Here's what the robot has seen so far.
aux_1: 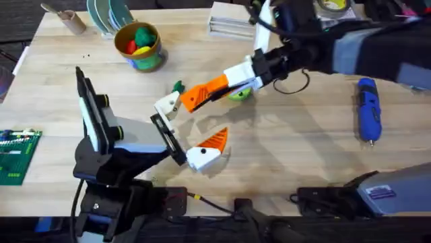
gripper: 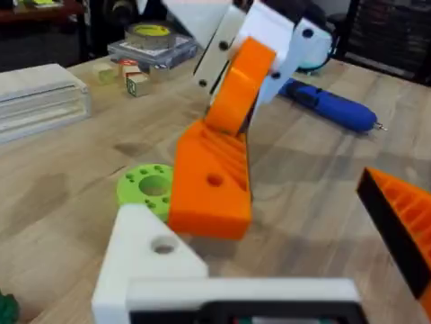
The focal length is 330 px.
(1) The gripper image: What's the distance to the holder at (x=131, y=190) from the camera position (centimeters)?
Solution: 37.8
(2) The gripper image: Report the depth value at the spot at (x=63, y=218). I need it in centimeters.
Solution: 35.5
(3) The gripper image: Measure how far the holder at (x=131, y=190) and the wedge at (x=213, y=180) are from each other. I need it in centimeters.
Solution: 24.0
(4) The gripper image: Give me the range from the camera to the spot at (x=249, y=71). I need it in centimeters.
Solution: 16.8
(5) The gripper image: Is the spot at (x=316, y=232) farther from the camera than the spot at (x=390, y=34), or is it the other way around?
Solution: spot at (x=390, y=34)
